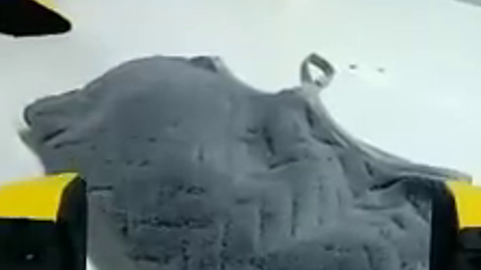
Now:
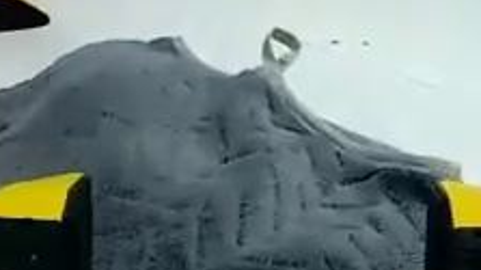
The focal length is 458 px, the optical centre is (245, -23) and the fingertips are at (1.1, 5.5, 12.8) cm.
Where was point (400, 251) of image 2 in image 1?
[420, 245]
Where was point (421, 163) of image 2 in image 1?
[438, 173]
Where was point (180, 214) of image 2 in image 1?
[244, 208]
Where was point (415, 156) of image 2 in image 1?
[432, 167]
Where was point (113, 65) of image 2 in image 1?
[164, 80]
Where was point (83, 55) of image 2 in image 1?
[132, 68]
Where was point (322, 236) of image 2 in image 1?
[358, 230]
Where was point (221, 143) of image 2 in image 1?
[268, 152]
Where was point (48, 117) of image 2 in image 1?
[111, 124]
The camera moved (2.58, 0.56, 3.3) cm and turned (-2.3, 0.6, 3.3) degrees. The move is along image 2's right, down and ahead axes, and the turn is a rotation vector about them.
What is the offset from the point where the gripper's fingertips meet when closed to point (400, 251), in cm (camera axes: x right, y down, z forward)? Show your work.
In image 1: (420, 245)
Lens distortion: too large to triangulate
Depth ≈ 14.1 cm
Right of the camera ≈ 5.8 cm
Down from the camera ≈ 10.2 cm
From the fingertips = (right, down, depth) - fingertips = (5.8, 10.2, 14.1) - (1.1, 5.5, 12.8) = (4.7, 4.7, 1.3) cm
Between the fingers? no
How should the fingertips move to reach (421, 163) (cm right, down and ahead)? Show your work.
In image 1: (438, 173)
Lens distortion: too large to triangulate
Depth ≈ 18.0 cm
Right of the camera ≈ 7.8 cm
Down from the camera ≈ 8.2 cm
From the fingertips = (right, down, depth) - fingertips = (7.8, 8.2, 18.0) - (1.1, 5.5, 12.8) = (6.7, 2.7, 5.2) cm
Between the fingers? no
